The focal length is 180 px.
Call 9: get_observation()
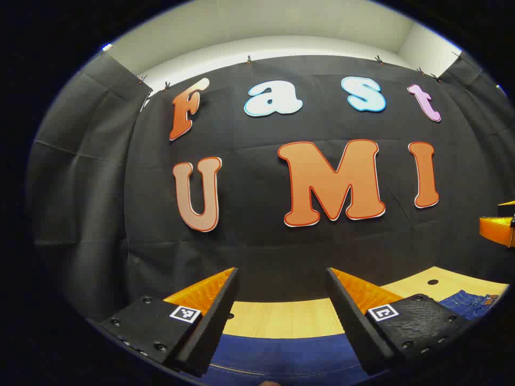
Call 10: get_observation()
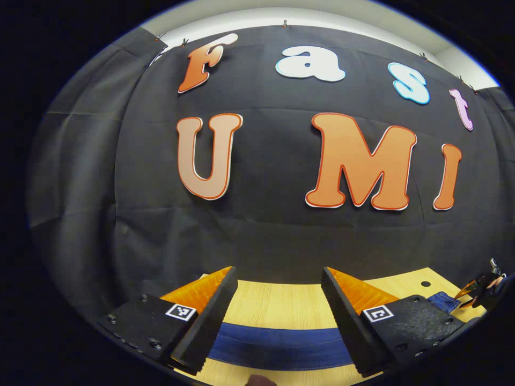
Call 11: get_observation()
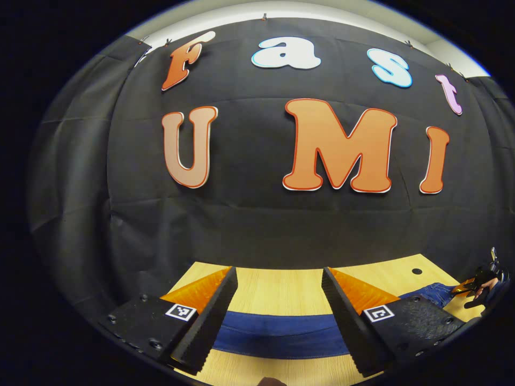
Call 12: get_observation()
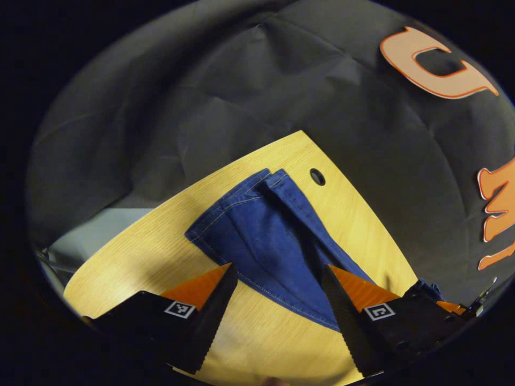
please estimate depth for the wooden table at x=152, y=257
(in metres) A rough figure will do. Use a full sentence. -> The depth of the wooden table at x=152, y=257 is 0.20 m.
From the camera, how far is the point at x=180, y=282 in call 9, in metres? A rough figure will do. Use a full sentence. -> The distance between the lens and the point at x=180, y=282 in call 9 is 0.72 m.
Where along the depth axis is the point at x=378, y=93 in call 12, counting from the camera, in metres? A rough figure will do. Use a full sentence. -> The distance between the camera and the point at x=378, y=93 in call 12 comes out to 0.29 m.
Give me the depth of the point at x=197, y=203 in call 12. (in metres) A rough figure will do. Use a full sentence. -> The point at x=197, y=203 in call 12 sits 0.28 m from the camera.
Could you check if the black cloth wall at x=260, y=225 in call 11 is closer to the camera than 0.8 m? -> Yes.
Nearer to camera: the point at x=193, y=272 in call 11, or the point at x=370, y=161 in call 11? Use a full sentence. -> Checking the point at x=193, y=272 in call 11 against the point at x=370, y=161 in call 11, the one with less depth is the point at x=370, y=161 in call 11.
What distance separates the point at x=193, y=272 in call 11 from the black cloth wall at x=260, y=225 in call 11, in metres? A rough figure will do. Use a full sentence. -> The point at x=193, y=272 in call 11 and the black cloth wall at x=260, y=225 in call 11 are 0.44 m apart.
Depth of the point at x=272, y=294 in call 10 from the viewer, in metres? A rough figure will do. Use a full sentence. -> The point at x=272, y=294 in call 10 lies at roughly 0.59 m from the camera.
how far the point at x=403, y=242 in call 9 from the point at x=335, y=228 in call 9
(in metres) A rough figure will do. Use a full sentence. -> From the point at x=403, y=242 in call 9 to the point at x=335, y=228 in call 9 it is 0.32 m.
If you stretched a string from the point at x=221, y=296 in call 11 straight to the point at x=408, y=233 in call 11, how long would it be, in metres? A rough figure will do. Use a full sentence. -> A straight line from the point at x=221, y=296 in call 11 to the point at x=408, y=233 in call 11 would be 0.81 m long.
